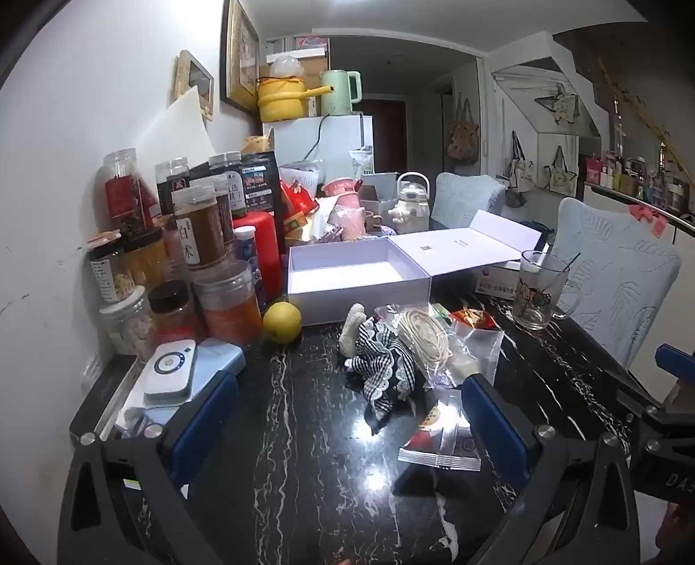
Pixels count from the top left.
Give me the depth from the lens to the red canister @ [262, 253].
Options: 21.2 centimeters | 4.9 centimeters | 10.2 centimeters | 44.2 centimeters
44.2 centimeters
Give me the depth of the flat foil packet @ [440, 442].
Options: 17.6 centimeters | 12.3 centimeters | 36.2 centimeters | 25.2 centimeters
17.6 centimeters
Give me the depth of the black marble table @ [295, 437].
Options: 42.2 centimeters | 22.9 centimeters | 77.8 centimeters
22.9 centimeters
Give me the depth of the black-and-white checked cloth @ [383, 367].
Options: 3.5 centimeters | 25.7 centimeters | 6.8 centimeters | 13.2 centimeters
25.7 centimeters
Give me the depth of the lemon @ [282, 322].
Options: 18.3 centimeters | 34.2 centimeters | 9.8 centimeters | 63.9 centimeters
34.2 centimeters
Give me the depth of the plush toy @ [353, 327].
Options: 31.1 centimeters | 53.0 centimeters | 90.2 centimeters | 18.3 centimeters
31.1 centimeters
